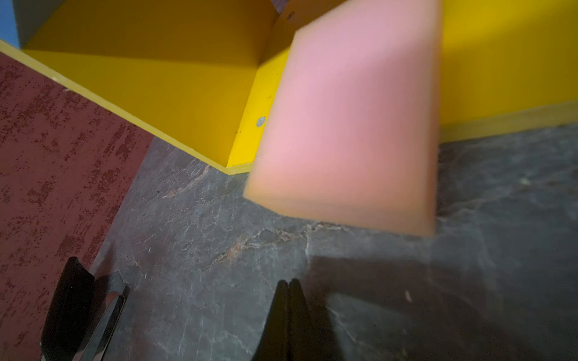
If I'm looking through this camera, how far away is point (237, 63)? 193 mm
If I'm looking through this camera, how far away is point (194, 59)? 160 mm
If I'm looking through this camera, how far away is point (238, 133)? 184 mm
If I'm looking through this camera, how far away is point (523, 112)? 68 mm
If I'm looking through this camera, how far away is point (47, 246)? 370 mm
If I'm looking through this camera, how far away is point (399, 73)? 74 mm
